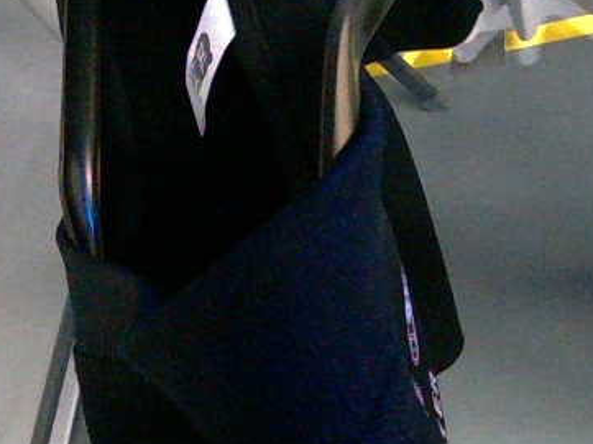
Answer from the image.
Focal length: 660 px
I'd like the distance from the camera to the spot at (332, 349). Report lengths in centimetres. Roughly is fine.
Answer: approx. 7 cm
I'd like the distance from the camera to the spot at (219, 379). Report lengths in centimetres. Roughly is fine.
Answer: approx. 7 cm
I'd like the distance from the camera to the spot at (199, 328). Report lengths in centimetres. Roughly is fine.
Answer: approx. 7 cm
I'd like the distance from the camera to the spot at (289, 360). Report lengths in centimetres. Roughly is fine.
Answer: approx. 7 cm
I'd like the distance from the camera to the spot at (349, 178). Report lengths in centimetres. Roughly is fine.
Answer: approx. 7 cm
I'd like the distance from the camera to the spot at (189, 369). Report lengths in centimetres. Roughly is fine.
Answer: approx. 7 cm
